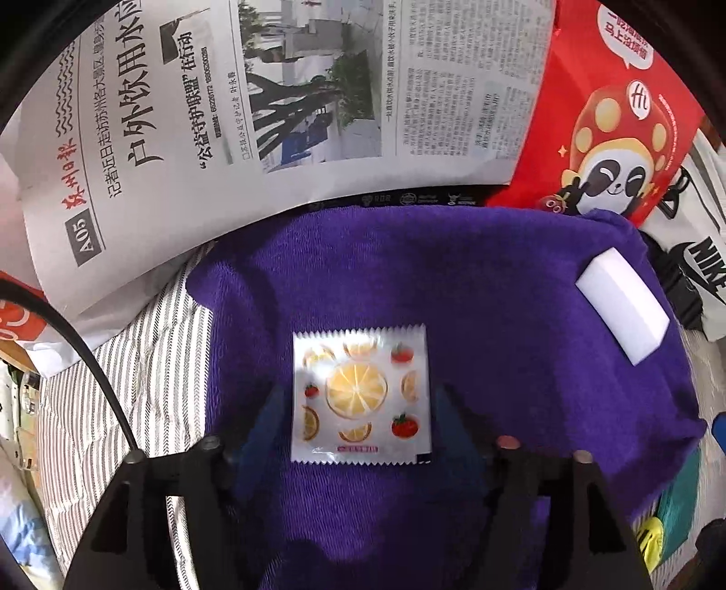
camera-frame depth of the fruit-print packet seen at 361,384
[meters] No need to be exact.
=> It's roughly 0.13 m from the lens.
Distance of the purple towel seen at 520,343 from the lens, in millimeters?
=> That's 144 mm.
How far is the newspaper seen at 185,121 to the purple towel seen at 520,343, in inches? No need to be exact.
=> Roughly 8 in.
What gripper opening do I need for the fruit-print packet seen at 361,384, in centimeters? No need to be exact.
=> I'd put it at 7 cm.
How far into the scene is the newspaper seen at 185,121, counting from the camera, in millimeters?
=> Maybe 81 mm.
